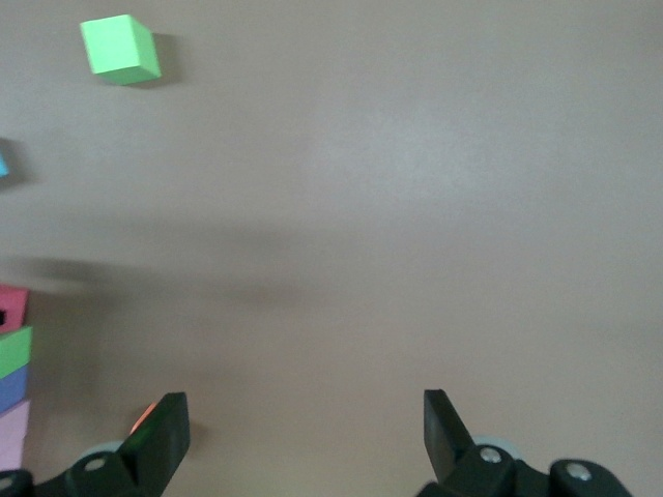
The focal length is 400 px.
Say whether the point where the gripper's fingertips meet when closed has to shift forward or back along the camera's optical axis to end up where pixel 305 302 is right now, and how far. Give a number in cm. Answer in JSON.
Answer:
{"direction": "forward", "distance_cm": 43.8}

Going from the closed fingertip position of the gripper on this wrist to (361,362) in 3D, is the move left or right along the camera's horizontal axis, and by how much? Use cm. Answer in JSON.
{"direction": "right", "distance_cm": 5.2}

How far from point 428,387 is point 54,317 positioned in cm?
58.8

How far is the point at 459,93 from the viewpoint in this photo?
21.69 inches

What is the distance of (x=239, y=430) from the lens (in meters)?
0.637

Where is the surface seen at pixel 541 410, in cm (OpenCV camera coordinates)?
(32.5, 25.2, 62.4)

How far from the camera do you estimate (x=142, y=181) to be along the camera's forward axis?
57.7 cm

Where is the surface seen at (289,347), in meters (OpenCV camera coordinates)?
(-0.068, 0.149, 0.613)

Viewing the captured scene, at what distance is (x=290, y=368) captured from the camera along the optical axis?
619 mm

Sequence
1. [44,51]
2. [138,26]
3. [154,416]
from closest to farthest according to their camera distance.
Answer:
1. [154,416]
2. [138,26]
3. [44,51]

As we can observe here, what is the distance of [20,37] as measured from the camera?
548mm

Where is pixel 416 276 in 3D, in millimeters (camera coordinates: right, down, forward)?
(122, 40, 593)

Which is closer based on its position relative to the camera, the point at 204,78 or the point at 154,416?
the point at 154,416

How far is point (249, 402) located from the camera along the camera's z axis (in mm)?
628

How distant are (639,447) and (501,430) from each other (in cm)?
22.0

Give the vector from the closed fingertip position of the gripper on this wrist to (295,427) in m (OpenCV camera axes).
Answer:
(-0.050, 0.222, 0.471)

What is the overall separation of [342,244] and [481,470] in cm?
49.3

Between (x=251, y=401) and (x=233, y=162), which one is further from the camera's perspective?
(x=251, y=401)

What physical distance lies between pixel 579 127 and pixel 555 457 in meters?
0.510

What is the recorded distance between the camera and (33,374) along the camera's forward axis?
0.627m

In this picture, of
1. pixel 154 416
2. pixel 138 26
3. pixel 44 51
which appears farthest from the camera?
pixel 44 51

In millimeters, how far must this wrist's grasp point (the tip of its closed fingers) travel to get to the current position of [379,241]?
435

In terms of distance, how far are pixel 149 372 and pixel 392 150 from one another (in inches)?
19.71

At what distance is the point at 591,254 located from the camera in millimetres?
583

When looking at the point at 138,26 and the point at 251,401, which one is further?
the point at 251,401

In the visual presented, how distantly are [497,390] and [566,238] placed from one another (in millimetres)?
253

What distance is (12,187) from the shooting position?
580 mm
